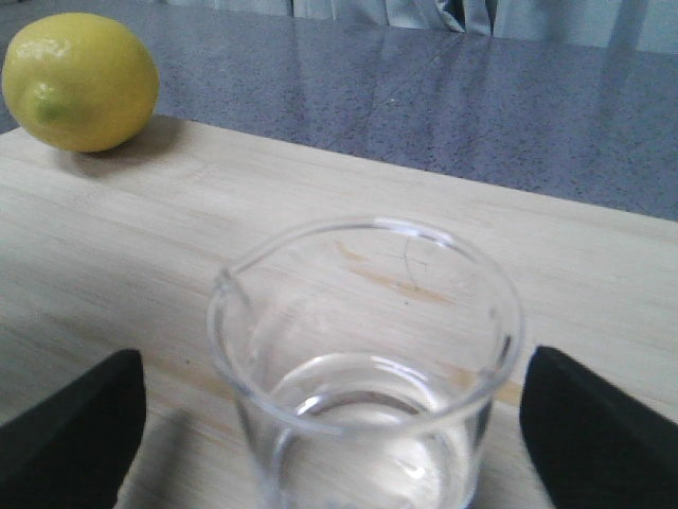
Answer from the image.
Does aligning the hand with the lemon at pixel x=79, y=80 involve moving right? No.
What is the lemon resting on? The light wooden surface
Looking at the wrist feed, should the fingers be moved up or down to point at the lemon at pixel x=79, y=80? Head up to aim at the lemon at pixel x=79, y=80.
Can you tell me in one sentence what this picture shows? A close-up of an empty-looking clear glass between two dark gripper fingers, with a yellow lemon further back on a light wooden surface.
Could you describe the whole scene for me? A clear, round container stands in the foreground on a pale wooden surface, with a dark, blurry gripper finger on either side of it. A yellow lemon sits at the upper left. Behind the wood is a dark grey-blue speckled surface, with a strip of pale material along the top edge.
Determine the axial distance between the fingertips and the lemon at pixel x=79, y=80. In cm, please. 14.6 centimetres.
